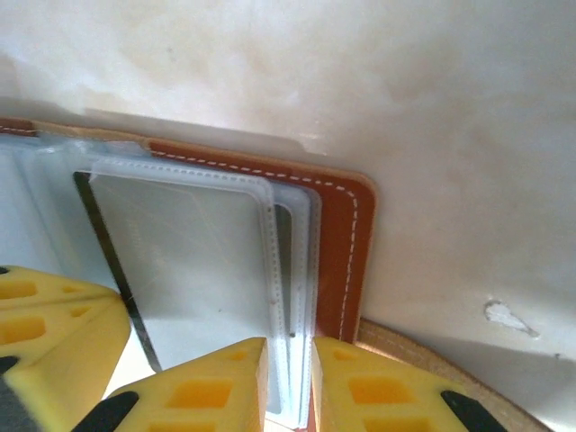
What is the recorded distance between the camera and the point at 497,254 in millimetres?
71

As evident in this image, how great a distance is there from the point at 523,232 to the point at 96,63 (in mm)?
104

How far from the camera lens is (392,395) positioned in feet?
0.230

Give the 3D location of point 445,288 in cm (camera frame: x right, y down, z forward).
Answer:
(3.6, 1.5, 7.9)

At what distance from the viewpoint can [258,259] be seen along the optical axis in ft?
0.283

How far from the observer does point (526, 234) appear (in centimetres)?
6.6

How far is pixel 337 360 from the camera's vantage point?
0.250 feet

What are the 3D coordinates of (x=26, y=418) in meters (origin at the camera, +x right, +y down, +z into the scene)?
(-0.059, 0.045, 0.080)

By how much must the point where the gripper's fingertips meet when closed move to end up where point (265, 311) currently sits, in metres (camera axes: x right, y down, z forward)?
(-0.007, -0.011, 0.002)

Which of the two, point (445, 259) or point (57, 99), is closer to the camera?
point (445, 259)

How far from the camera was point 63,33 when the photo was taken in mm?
87

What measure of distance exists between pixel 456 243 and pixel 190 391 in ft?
0.203

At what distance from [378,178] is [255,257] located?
0.114 ft

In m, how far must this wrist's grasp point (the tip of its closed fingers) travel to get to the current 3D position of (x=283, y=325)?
0.007

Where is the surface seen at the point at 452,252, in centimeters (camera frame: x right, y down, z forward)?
(3.5, 0.7, 7.4)

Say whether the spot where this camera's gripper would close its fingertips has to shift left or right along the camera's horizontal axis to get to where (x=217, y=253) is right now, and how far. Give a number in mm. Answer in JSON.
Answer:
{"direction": "left", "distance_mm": 19}

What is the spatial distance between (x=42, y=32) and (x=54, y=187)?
0.041m

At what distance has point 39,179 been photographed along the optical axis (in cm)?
10.3

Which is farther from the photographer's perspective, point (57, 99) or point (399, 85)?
point (57, 99)

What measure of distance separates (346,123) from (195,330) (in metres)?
0.079

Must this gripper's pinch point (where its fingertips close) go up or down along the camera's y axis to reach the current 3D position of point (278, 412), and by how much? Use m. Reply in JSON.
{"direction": "down", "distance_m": 0.031}

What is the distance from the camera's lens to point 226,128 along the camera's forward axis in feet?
0.268

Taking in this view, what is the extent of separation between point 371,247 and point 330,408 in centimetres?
3.4

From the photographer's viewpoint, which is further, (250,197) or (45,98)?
(45,98)

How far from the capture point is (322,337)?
88 millimetres
